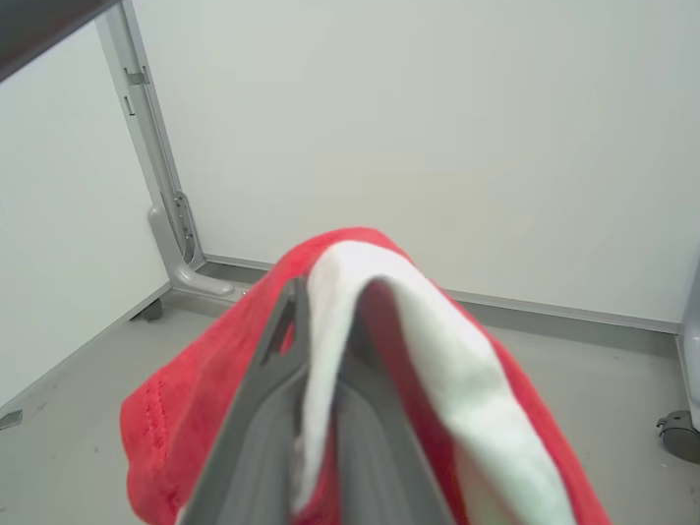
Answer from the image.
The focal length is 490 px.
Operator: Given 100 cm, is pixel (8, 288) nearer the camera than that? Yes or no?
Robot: yes
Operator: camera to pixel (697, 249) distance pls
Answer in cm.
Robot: In this image, the depth of pixel (697, 249) is roughly 71.1 cm.
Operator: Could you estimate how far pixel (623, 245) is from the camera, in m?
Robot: Pixel (623, 245) appears at a camera distance of 0.747 m.
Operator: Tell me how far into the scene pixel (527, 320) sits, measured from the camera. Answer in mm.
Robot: The distance from the camera to pixel (527, 320) is 906 mm.
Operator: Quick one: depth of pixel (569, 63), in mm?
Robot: In camera coordinates, pixel (569, 63) has a depth of 660 mm.
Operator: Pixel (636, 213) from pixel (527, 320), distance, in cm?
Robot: Pixel (636, 213) and pixel (527, 320) are 26.9 cm apart.
